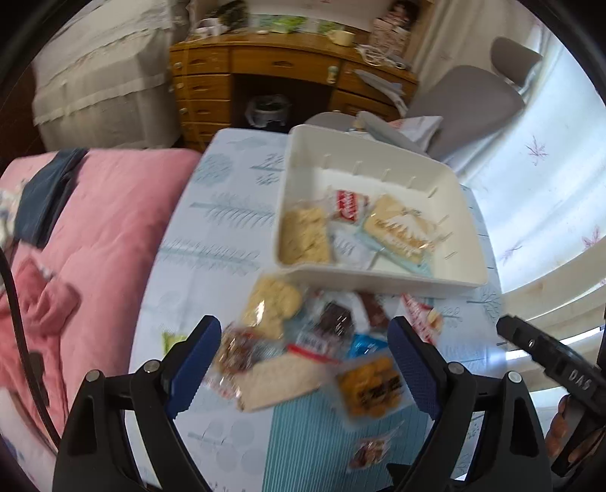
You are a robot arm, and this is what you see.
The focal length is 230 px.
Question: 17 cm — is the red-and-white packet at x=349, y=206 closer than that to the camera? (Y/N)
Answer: N

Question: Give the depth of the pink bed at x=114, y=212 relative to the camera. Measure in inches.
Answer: About 18.0 in from the camera.

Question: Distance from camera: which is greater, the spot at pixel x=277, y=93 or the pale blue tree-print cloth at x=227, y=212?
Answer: I think the spot at pixel x=277, y=93.

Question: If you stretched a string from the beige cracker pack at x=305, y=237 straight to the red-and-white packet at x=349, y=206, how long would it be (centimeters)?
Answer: That's roughly 11.6 cm.

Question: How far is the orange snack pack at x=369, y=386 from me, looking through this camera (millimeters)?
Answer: It's 225 mm away.

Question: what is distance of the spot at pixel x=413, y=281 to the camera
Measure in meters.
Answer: About 0.259 m from the camera.

